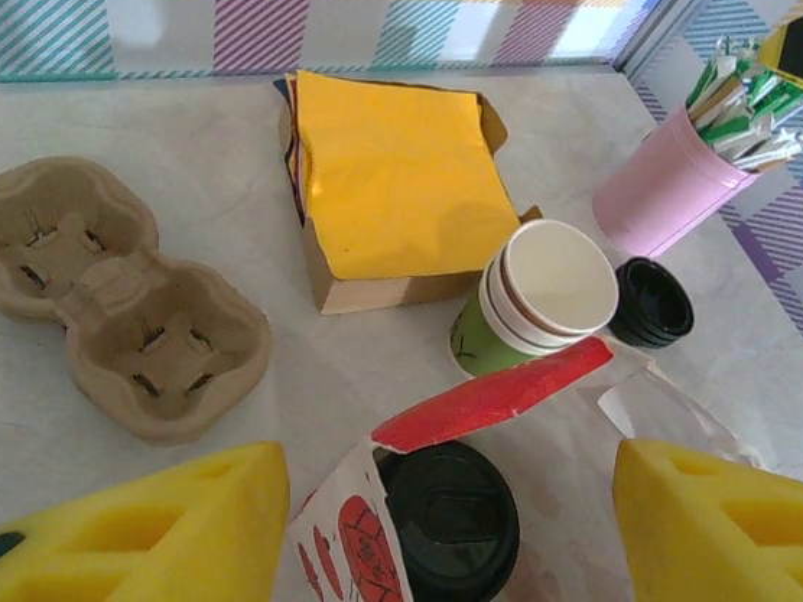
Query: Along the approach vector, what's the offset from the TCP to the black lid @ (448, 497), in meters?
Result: ~0.143 meters.
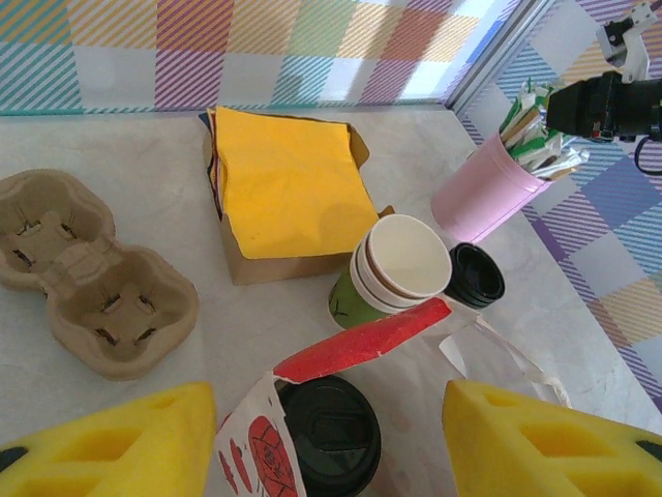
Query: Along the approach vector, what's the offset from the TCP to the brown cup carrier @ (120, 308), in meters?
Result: ~0.251 meters.
